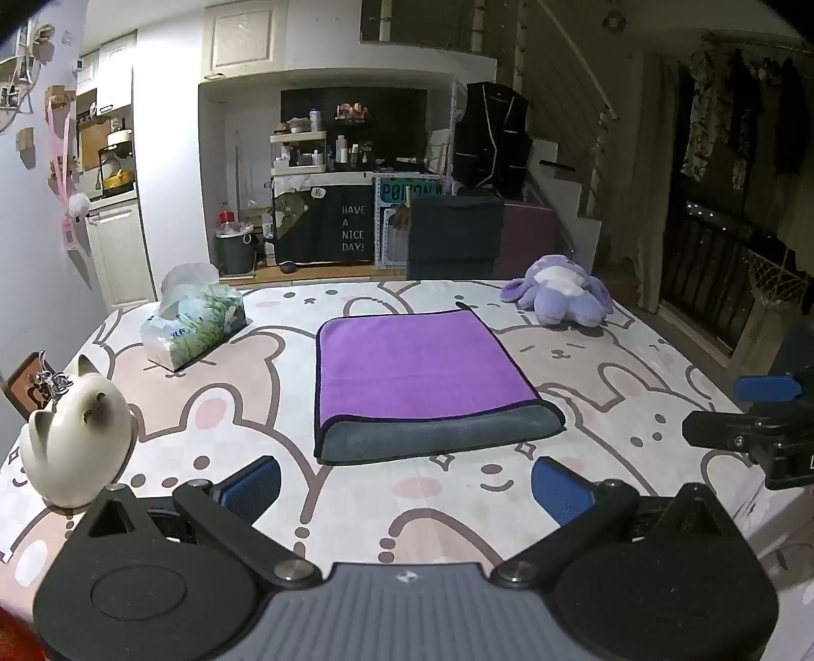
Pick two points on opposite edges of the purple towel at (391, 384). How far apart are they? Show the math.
Physical size ≈ 30.5 cm
Endpoints: (314, 394), (521, 370)
Size in the image = √((521 - 314)² + (394 - 370)²) = 208 px
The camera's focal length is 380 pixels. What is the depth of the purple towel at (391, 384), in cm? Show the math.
Distance = focal length × physical size / size in the image = 380 × 30.5 / 208 = 55.7 cm
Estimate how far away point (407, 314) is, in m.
0.690
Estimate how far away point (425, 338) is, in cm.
62.3
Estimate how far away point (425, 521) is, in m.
0.347
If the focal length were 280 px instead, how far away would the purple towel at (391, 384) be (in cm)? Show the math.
Distance = focal length × physical size / size in the image = 280 × 30.5 / 208 = 41.1 cm
